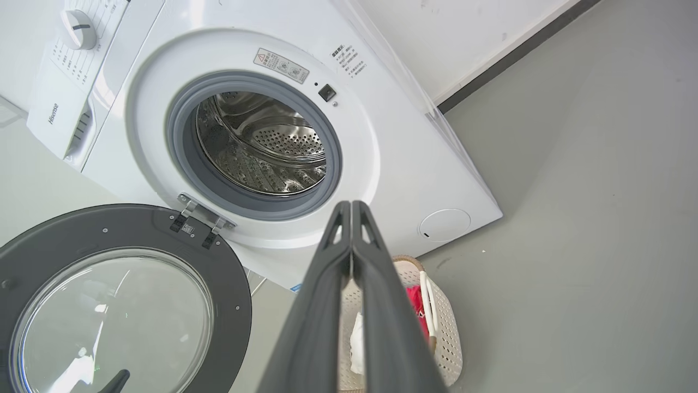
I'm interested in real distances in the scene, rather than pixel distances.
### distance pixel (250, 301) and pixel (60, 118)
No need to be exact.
51cm

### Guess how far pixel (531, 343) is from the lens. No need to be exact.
45cm

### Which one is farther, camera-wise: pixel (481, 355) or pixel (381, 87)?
pixel (481, 355)

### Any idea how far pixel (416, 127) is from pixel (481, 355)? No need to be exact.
44cm

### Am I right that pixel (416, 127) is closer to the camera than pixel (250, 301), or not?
yes

